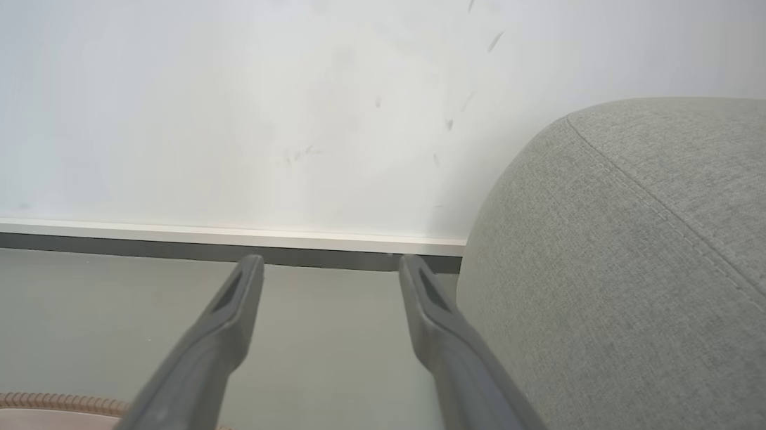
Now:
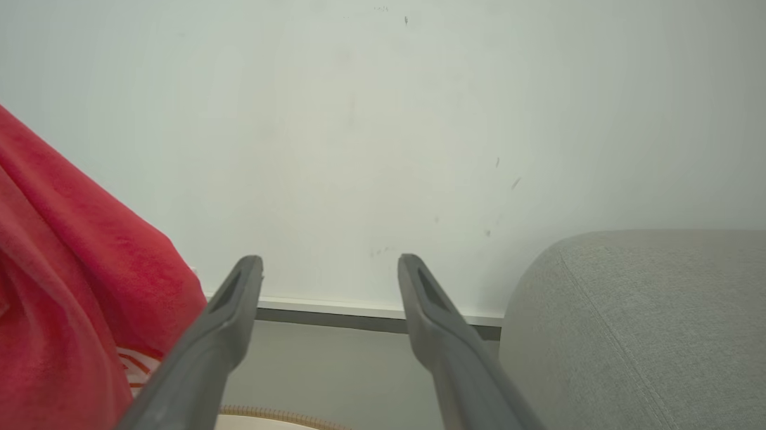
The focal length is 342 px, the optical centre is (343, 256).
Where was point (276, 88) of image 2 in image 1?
out of view
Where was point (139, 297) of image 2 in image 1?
out of view
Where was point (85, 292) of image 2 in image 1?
out of view
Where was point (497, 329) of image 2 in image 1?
[456, 260]
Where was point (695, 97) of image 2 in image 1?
out of view
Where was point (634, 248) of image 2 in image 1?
[704, 110]
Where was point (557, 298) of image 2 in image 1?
[575, 197]
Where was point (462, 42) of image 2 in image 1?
out of view
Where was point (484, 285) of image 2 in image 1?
[438, 203]
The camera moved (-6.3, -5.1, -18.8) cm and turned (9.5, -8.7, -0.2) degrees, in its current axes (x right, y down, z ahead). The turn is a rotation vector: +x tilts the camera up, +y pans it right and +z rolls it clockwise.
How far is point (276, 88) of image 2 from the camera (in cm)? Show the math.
Match in image 1: out of view, so can't triangulate
Estimated depth: about 55.0 cm
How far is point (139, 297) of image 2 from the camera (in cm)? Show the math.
Match in image 1: out of view, so can't triangulate
Estimated depth: about 17.8 cm
